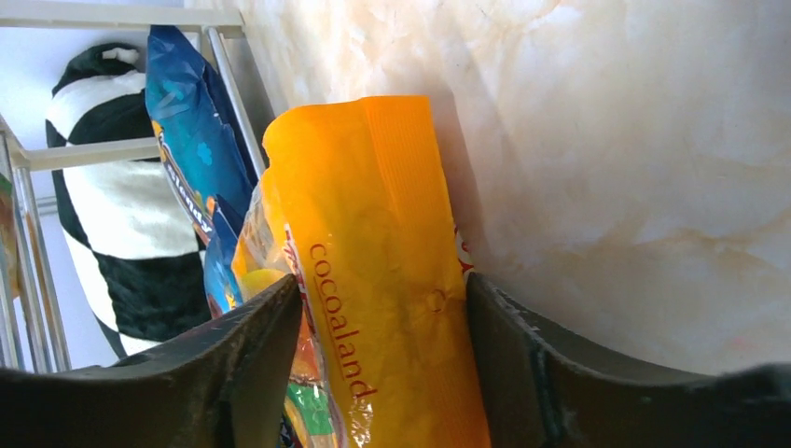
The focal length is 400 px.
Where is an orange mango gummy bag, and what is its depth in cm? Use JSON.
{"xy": [353, 182], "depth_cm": 12.5}
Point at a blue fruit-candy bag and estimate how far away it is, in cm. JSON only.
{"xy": [187, 103], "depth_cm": 30.1}
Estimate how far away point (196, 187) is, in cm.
28.8
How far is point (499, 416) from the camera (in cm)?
11.0
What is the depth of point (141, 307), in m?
0.571
